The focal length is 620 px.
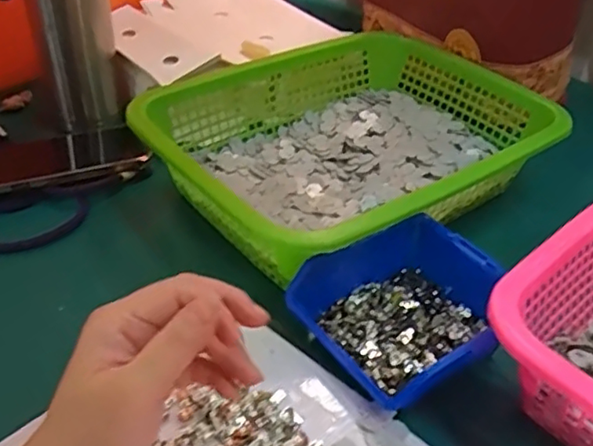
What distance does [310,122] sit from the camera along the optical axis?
66.2cm

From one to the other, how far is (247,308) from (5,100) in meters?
0.51

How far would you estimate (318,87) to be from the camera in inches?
26.51

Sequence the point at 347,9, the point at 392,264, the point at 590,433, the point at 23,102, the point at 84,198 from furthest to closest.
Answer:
the point at 347,9 > the point at 23,102 > the point at 84,198 > the point at 392,264 > the point at 590,433

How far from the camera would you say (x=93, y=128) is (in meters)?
0.67

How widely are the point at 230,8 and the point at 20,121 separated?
0.33 meters

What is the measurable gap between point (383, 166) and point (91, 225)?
28.1cm

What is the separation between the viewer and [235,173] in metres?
0.58

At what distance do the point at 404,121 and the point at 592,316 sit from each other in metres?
0.27

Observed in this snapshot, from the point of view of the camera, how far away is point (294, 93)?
0.66 m

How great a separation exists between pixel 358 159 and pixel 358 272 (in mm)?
173

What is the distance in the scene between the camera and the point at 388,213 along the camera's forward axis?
1.417ft

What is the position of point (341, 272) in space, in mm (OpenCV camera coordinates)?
(34, 37, 466)

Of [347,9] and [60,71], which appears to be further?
[347,9]

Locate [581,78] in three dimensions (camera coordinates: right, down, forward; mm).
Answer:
(377, -191, 814)

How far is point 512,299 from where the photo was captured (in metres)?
0.38

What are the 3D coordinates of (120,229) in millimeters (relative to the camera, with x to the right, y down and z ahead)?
(-165, 6, 578)

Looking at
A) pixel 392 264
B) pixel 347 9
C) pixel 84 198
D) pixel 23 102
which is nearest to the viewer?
pixel 392 264

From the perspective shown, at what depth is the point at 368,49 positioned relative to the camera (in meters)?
0.68

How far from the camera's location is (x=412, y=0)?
695 millimetres

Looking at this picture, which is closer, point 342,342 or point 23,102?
point 342,342

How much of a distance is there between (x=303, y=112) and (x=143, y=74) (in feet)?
0.60

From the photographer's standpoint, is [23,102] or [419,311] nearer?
[419,311]
